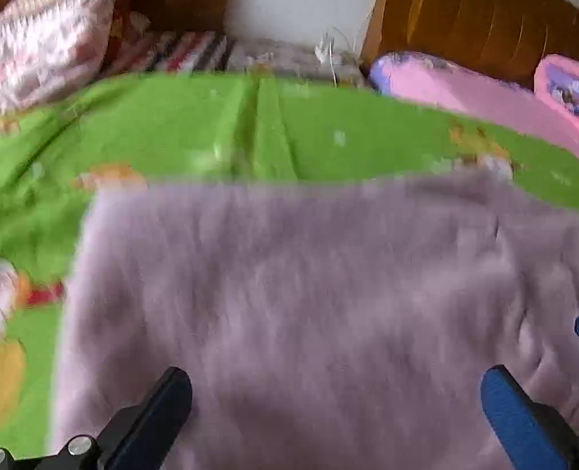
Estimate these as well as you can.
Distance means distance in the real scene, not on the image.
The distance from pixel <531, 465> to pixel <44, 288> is 23.0 centimeters.
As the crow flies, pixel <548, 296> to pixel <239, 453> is 17.9 centimeters.
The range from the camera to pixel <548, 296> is 15.9 centimeters.
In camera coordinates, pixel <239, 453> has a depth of 10.3 centimeters.
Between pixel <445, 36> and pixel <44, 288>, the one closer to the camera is pixel <44, 288>.
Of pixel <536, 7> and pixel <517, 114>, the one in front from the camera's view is pixel <517, 114>.
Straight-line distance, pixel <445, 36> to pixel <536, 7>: 55.4 centimeters.
